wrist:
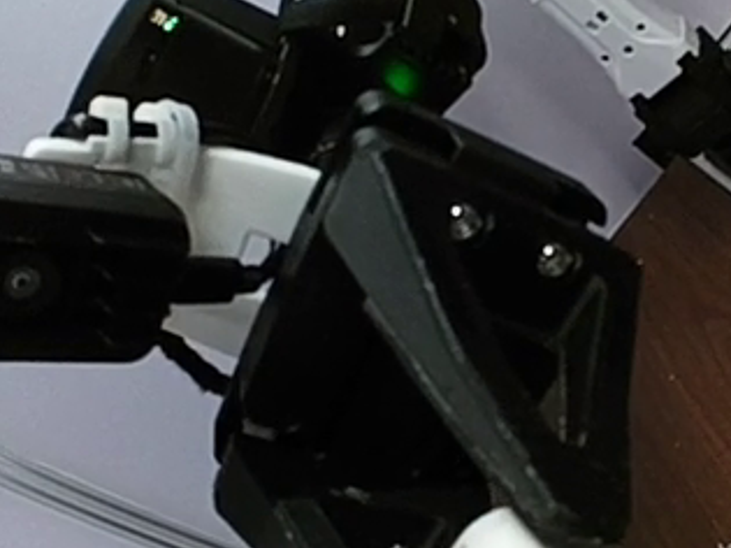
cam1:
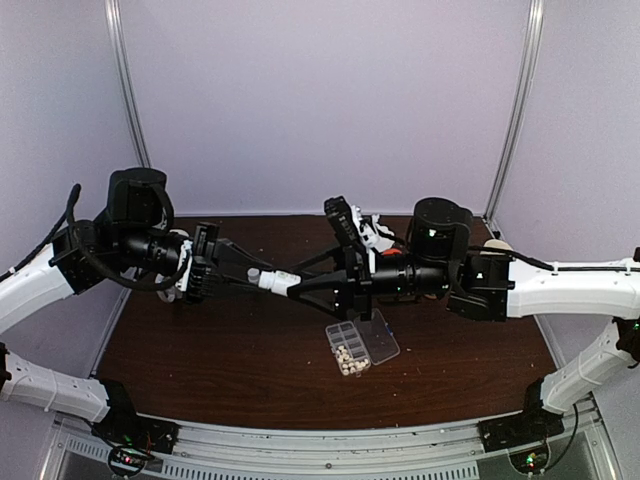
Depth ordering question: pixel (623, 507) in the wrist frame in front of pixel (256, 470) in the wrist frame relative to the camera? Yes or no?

yes

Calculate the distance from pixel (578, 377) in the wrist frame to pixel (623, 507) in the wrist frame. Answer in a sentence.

The Euclidean distance from pixel (578, 377) in the wrist frame to pixel (623, 507) in the wrist frame measures 3.3 centimetres.

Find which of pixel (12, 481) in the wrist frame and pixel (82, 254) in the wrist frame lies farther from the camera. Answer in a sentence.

Looking at pixel (12, 481) in the wrist frame and pixel (82, 254) in the wrist frame, the one further back is pixel (12, 481) in the wrist frame.

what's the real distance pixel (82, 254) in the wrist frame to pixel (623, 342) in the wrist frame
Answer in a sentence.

The direct distance between pixel (82, 254) in the wrist frame and pixel (623, 342) in the wrist frame works out to 10.5 centimetres.

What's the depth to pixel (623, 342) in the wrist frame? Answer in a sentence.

Pixel (623, 342) in the wrist frame sits 14.3 centimetres from the camera.

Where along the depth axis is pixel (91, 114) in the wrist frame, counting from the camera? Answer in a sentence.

Measured from the camera, pixel (91, 114) in the wrist frame is 15.9 centimetres away.

